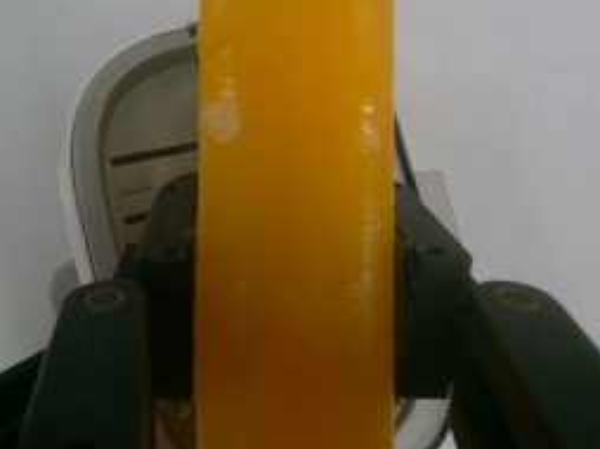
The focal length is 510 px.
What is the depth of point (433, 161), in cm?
18.1
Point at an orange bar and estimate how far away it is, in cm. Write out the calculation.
Pixel: (294, 294)
Edges: (199, 196), (390, 196)
Span in the image = 390 - 199 = 191 px
Real span ≈ 2.9 cm
Depth = focal length × real span / span in the image = 510 × 2.9 / 191 = 7.7 cm
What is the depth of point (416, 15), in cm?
18.3
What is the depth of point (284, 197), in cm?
7.6
